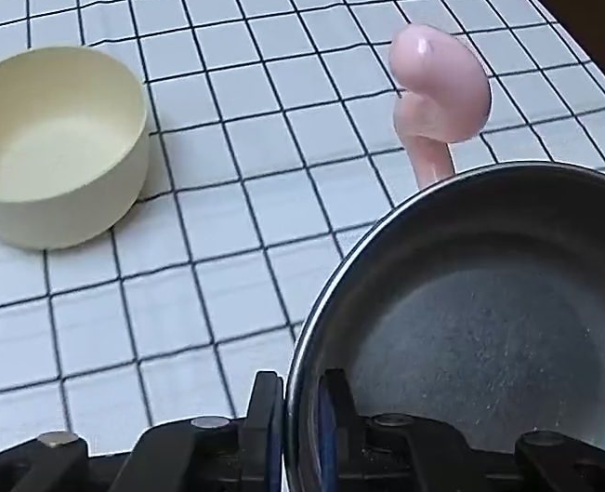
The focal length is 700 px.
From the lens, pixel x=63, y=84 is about 37.5 centimetres away.
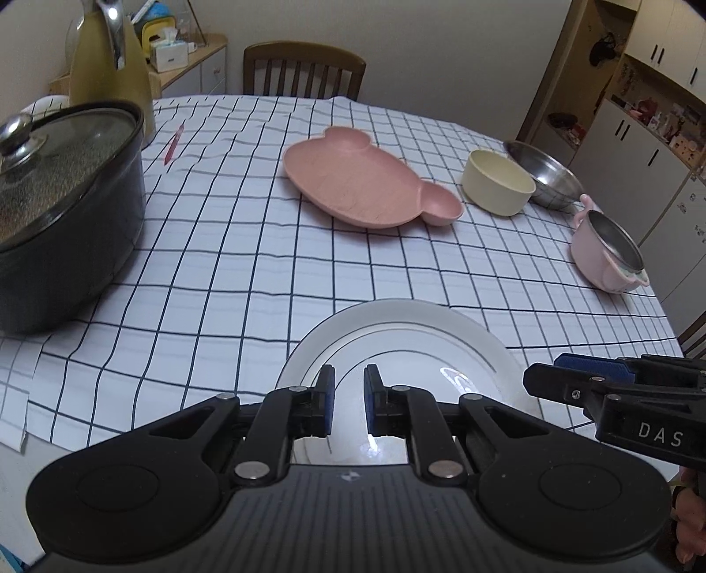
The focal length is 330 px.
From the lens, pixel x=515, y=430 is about 7.8 centimetres away.
